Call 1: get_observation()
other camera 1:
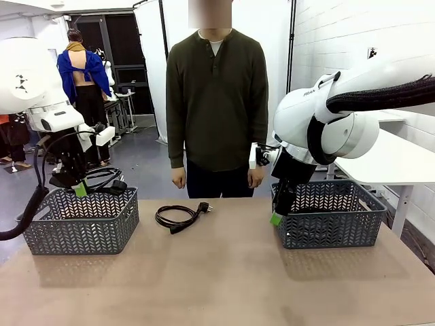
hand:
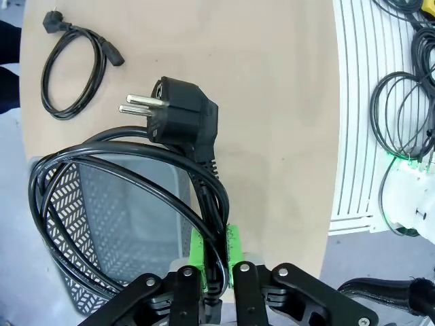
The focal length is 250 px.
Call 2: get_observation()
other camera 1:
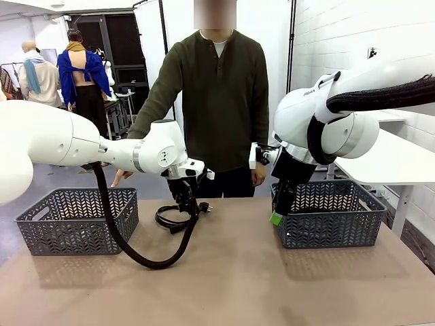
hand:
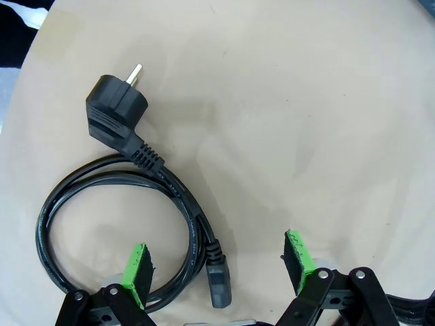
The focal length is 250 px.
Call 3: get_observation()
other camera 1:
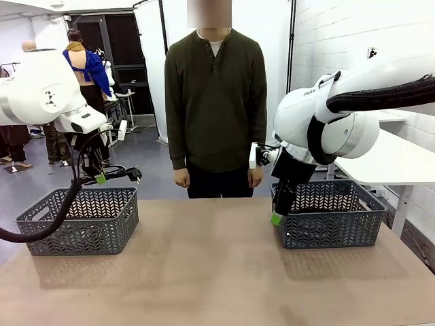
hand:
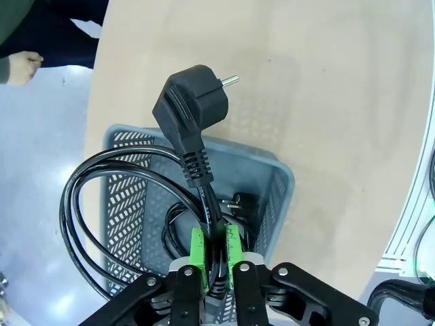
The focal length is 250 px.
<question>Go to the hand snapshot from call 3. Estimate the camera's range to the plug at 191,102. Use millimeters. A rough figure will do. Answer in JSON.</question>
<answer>{"answer_mm": 122}</answer>
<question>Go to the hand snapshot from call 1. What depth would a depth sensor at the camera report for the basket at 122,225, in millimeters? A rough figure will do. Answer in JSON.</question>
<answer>{"answer_mm": 421}</answer>
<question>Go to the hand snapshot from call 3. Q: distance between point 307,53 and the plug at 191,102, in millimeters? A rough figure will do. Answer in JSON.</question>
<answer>{"answer_mm": 281}</answer>
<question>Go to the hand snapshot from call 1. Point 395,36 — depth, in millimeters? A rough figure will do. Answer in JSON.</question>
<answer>{"answer_mm": 437}</answer>
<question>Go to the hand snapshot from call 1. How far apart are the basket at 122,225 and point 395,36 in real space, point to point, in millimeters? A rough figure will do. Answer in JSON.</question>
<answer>{"answer_mm": 757}</answer>
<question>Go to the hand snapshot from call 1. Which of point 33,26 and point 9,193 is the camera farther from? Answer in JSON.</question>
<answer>{"answer": "point 9,193"}</answer>
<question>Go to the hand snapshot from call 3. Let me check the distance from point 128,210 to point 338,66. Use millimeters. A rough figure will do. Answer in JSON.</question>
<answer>{"answer_mm": 388}</answer>
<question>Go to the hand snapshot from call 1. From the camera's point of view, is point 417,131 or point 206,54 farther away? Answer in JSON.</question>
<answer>{"answer": "point 417,131"}</answer>
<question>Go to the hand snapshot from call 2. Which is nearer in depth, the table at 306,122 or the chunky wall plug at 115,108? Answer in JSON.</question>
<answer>{"answer": "chunky wall plug"}</answer>
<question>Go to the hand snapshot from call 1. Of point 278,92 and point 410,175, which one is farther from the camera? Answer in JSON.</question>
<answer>{"answer": "point 410,175"}</answer>
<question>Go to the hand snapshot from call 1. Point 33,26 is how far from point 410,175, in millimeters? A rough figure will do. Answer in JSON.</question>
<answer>{"answer_mm": 894}</answer>
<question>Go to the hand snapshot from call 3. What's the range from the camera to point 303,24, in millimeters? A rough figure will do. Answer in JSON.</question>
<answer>{"answer_mm": 311}</answer>
